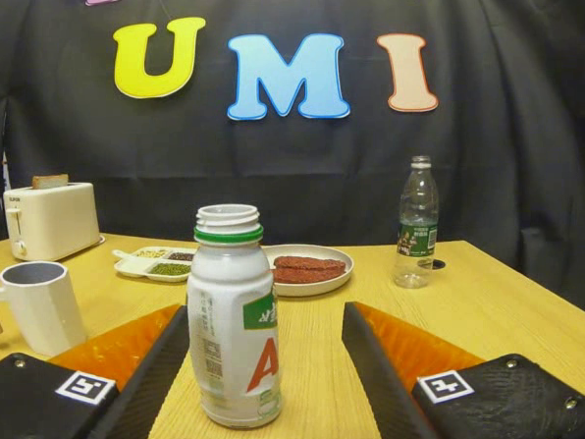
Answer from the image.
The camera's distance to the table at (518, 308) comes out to 35.9 cm.
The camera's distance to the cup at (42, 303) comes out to 22.5 cm.
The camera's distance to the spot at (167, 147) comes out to 88.7 cm.
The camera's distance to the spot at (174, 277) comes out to 49.2 cm.
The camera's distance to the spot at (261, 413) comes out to 19.2 cm.
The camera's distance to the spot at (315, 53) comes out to 84.1 cm.
